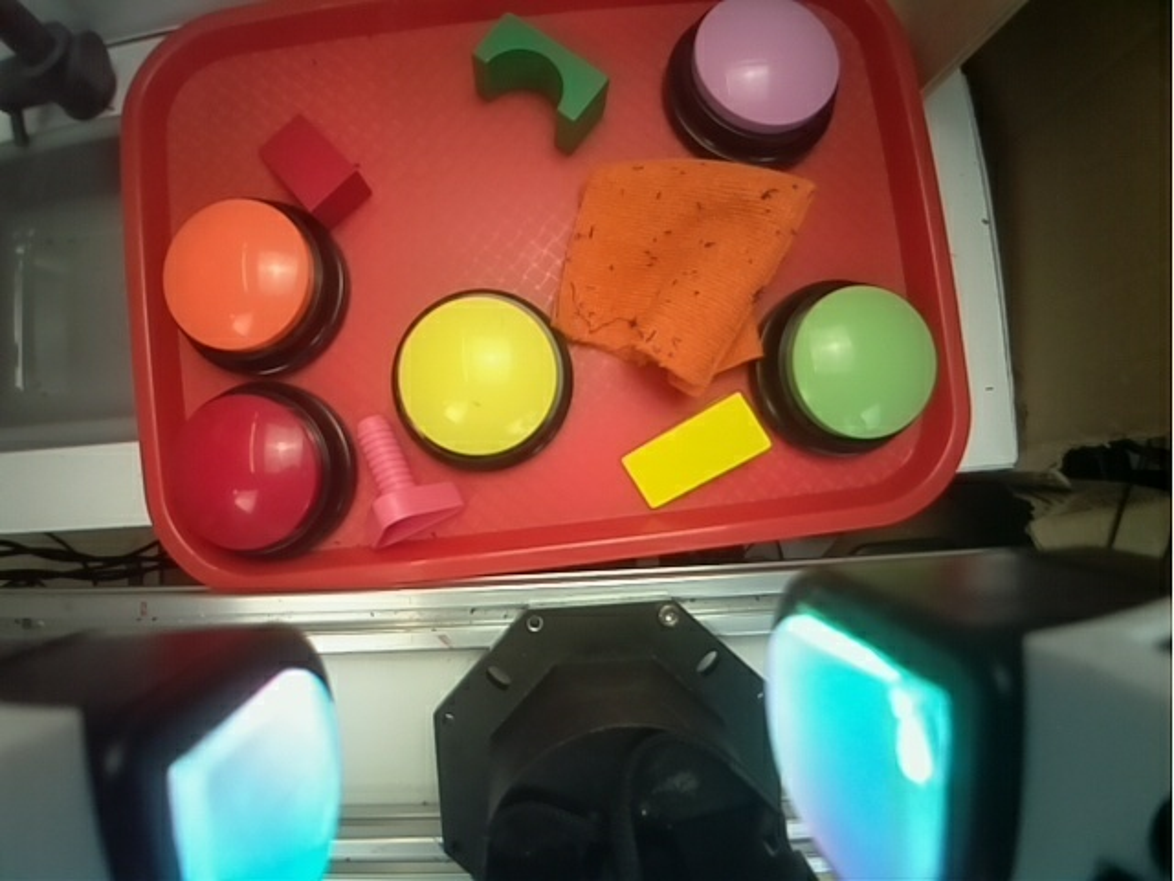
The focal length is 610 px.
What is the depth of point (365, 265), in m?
0.304
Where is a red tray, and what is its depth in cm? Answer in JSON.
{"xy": [532, 544], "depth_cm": 29.0}
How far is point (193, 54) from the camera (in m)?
0.300
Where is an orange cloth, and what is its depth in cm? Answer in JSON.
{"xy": [683, 267], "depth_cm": 27.2}
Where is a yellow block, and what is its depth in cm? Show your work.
Pixel: (697, 448)
Edge pixels: (637, 487), (756, 418)
Span in the image = √((756 − 637)² + (487 − 418)²) = 138 px
Actual span ≈ 6.5 cm
Depth = focal length × actual span ÷ span in the image = 610 × 6.5 ÷ 138 = 28.7 cm
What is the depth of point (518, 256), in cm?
30.5
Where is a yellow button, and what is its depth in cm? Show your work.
Pixel: (479, 379)
Edge pixels: (393, 379), (571, 379)
Span in the image = 571 − 393 = 178 px
Actual span ≈ 8.2 cm
Depth = focal length × actual span ÷ span in the image = 610 × 8.2 ÷ 178 = 28.1 cm
